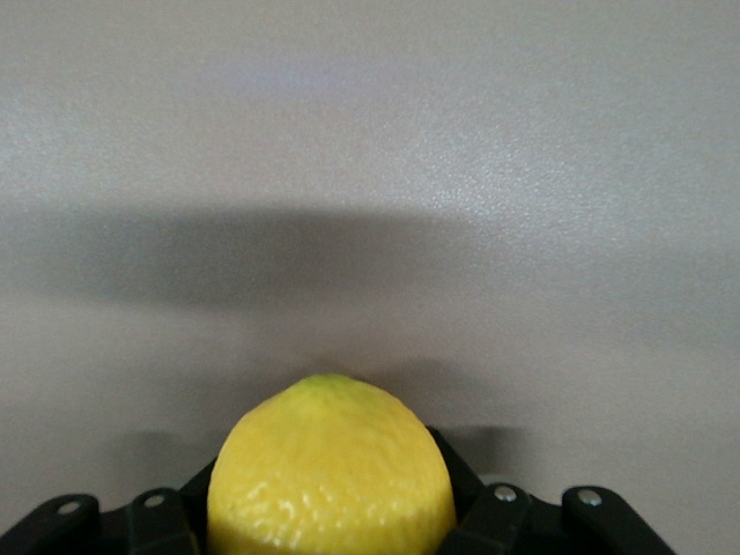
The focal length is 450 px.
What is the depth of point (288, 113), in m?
0.14
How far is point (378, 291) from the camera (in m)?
0.14
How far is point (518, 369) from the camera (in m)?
0.14
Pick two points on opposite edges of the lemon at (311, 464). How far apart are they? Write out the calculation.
Physical size ≈ 5.8 cm
Edges: (215, 464), (444, 464)
Size in the image = 444 − 215 = 229 px
